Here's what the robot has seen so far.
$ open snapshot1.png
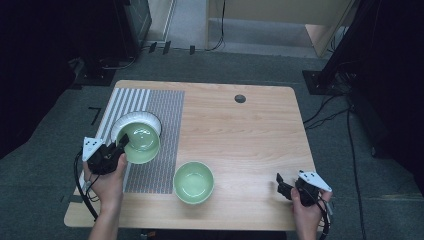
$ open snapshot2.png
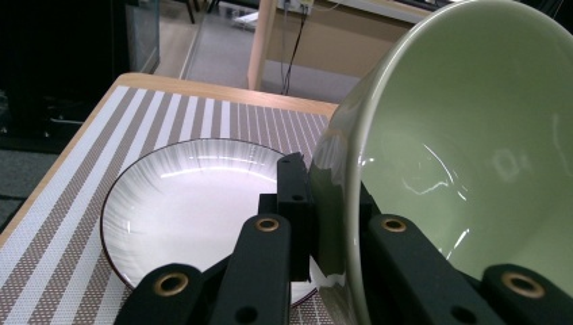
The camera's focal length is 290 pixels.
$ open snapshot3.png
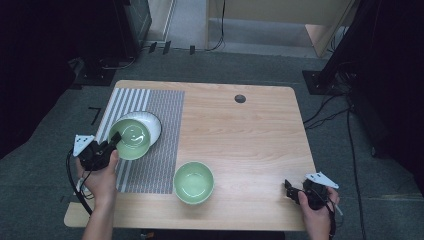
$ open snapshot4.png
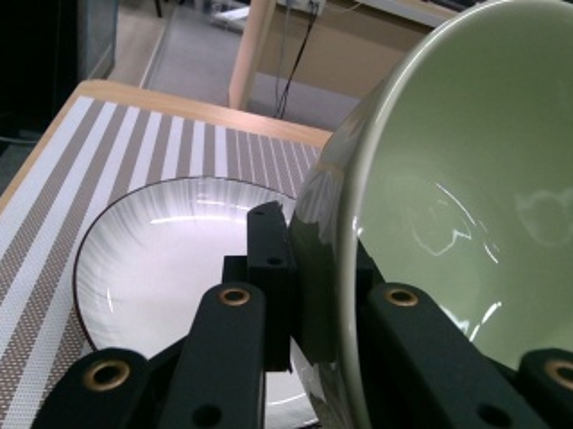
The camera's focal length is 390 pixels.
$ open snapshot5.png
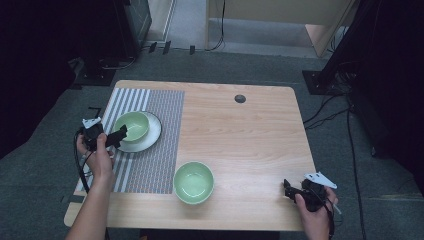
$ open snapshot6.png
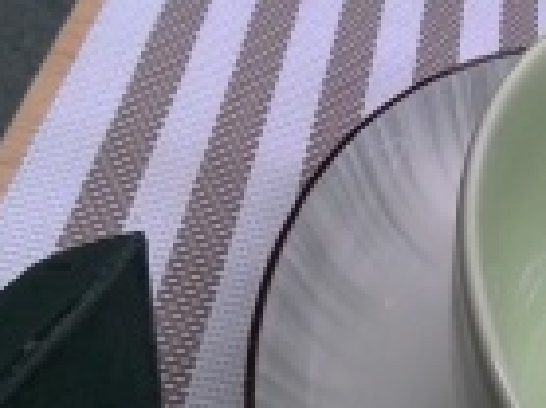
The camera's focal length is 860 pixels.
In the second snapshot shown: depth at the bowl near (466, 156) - 16.6 centimeters
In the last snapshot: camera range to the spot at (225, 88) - 21.8 centimeters
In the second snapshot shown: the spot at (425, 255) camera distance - 6.0 centimeters
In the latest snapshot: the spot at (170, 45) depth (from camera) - 22.6 centimeters
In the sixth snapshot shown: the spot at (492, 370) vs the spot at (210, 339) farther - the spot at (210, 339)
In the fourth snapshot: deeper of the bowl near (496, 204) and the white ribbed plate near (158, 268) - the white ribbed plate
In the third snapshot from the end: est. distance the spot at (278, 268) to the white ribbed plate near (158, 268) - 17.7 centimeters
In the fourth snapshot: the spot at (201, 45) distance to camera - 263.1 centimeters
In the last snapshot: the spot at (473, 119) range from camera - 18.6 centimeters
